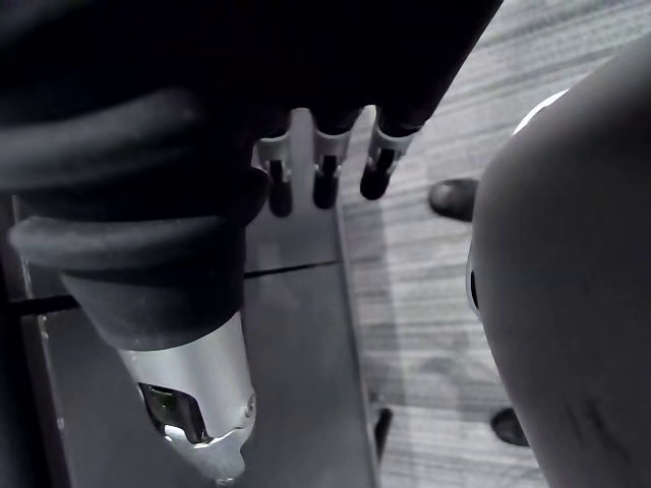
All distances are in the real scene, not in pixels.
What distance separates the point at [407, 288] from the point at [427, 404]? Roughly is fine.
23 centimeters

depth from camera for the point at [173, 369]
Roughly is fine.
8 centimeters

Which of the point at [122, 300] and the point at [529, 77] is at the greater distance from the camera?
the point at [529, 77]

